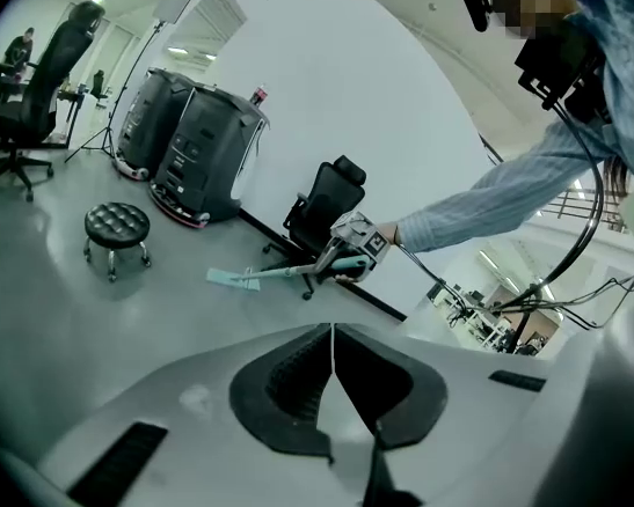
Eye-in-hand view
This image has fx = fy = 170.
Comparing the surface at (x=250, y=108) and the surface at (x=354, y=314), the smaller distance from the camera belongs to the surface at (x=250, y=108).
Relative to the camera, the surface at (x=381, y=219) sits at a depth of 6 feet.
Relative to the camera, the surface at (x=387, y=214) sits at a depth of 5 feet.
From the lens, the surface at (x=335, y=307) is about 5 feet away.
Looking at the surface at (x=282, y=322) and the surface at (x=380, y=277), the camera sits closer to the surface at (x=282, y=322).
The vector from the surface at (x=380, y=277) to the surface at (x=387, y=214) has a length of 2 feet.
